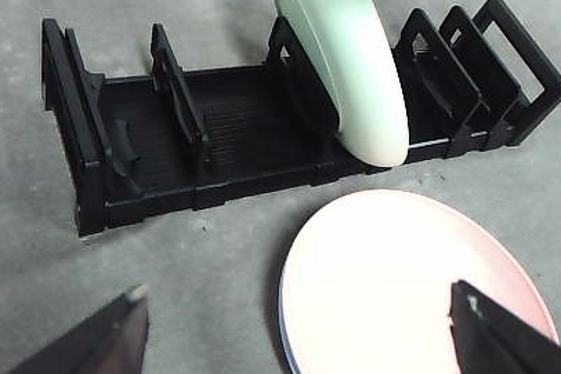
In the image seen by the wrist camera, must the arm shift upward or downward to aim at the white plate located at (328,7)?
up
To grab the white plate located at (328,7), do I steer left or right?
right
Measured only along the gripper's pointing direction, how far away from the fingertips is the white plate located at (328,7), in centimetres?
25.6
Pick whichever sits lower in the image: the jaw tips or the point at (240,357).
the point at (240,357)
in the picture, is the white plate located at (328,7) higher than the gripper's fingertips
yes
